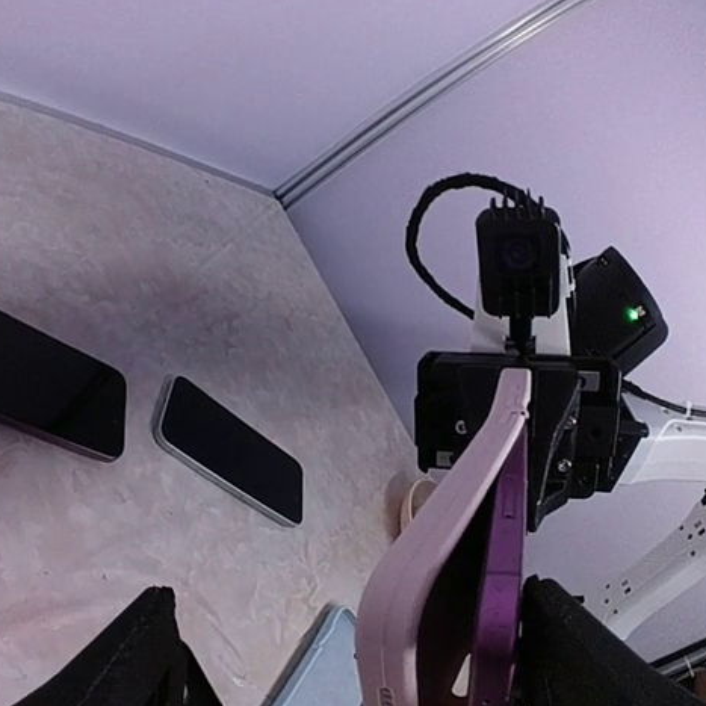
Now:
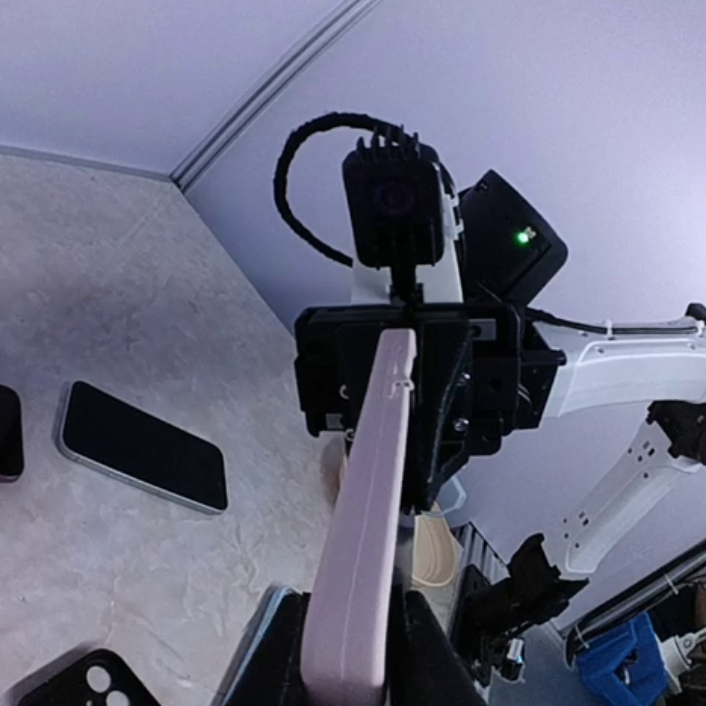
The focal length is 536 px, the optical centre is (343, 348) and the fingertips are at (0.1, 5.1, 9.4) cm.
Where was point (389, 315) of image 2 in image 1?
[505, 361]
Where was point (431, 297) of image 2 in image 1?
[542, 349]
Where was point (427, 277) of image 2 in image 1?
[541, 329]
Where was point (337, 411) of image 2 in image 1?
[449, 450]
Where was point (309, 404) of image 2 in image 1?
[423, 440]
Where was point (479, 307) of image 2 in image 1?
[587, 360]
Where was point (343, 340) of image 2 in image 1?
[464, 380]
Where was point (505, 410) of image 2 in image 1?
[602, 457]
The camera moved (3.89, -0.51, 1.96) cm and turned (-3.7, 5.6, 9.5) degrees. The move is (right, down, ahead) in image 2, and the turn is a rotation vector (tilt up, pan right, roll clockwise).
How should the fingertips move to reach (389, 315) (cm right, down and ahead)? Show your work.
Match in image 1: (505, 361)
Lens distortion: too large to triangulate
Depth by eye ≈ 23.3 cm
Right of the camera = (x - centre x) · depth / focal length = (389 - 343) · 23.3 / 536 = 2.0 cm
Down from the camera = (y - centre y) · depth / focal length = (315 - 348) · 23.3 / 536 = -1.4 cm
Offset = (right, down, depth) - fingertips = (2.0, -1.4, 23.3) - (0.1, 5.1, 9.4) = (1.9, -6.5, 13.9) cm
Between the fingers? no
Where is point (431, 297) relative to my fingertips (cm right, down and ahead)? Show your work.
Match in image 1: (542, 349)
Lens distortion: too large to triangulate
Depth by eye ≈ 24.0 cm
Right of the camera = (x - centre x) · depth / focal length = (431 - 343) · 24.0 / 536 = 3.9 cm
Down from the camera = (y - centre y) · depth / focal length = (297 - 348) · 24.0 / 536 = -2.3 cm
Offset = (right, down, depth) - fingertips = (3.9, -2.3, 24.0) - (0.1, 5.1, 9.4) = (3.8, -7.4, 14.6) cm
Between the fingers? no
